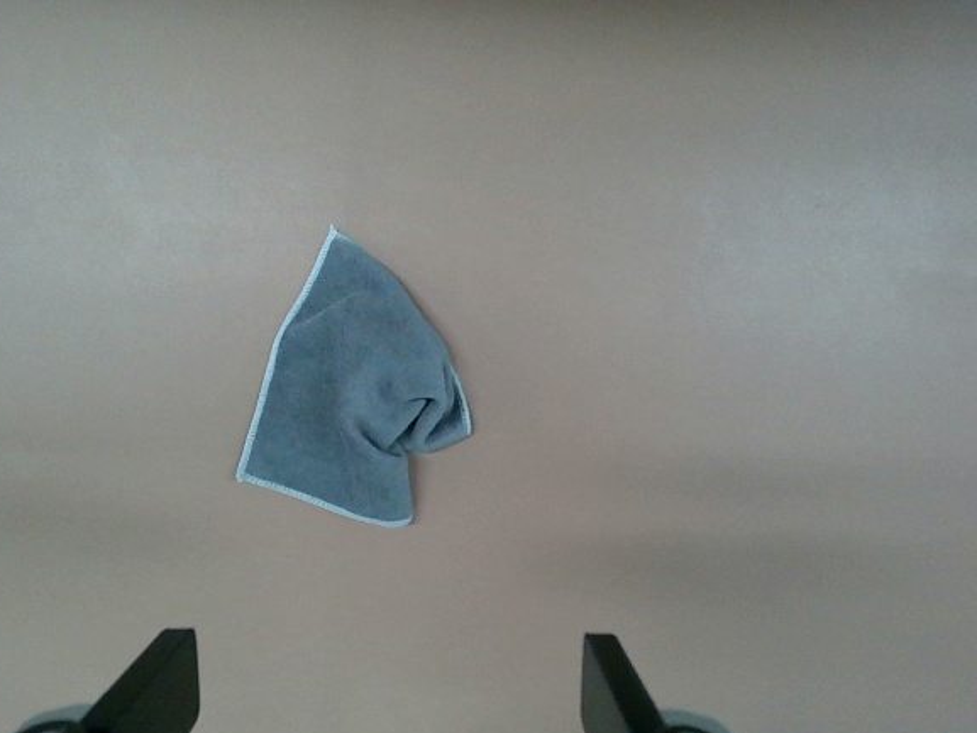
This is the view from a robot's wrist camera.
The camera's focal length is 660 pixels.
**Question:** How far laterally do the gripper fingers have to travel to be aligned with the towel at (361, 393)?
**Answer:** Left: 48 mm

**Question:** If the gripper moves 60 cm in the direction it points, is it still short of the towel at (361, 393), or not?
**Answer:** No

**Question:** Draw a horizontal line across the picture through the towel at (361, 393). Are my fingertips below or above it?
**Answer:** Below

